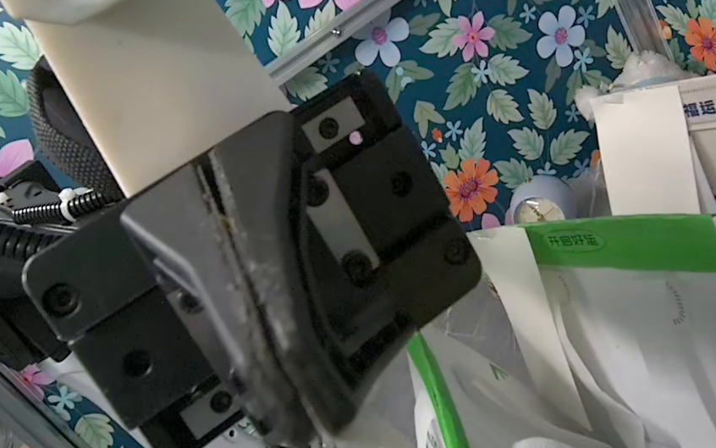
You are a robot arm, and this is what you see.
What's the depth of the flat white receipt at pixel column 641, row 154 in this frame? In cm, please. Roughly is fine. Number only.
40
Tell which is farther away: pixel column 476, row 35 or pixel column 503, row 417.
pixel column 476, row 35
pixel column 687, row 89 further than 60 cm from cam
Reply YES or NO.
NO.
distance from camera to pixel column 308, row 19? In cm, please. Roughly is fine. Number only.
78
depth of pixel column 647, row 238
In cm, please. Roughly is fine. Number only.
28
